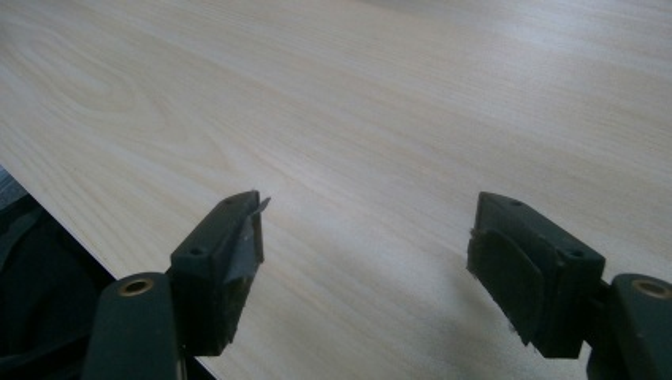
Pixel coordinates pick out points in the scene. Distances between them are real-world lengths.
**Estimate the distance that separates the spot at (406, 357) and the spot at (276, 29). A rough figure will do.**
7 inches

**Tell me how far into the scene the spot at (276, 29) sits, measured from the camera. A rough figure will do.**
8 inches

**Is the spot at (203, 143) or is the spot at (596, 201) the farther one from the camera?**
The spot at (203, 143)

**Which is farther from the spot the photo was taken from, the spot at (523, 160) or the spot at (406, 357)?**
The spot at (523, 160)

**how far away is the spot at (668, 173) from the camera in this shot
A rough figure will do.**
5 inches

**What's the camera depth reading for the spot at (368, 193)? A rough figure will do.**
5 inches

